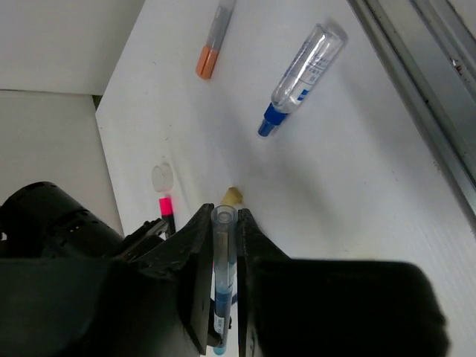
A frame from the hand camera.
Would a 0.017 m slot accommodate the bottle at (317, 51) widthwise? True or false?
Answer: false
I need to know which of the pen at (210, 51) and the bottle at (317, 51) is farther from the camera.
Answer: the pen
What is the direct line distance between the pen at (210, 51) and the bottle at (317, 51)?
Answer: about 0.186 m
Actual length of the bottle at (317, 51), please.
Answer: about 0.128 m
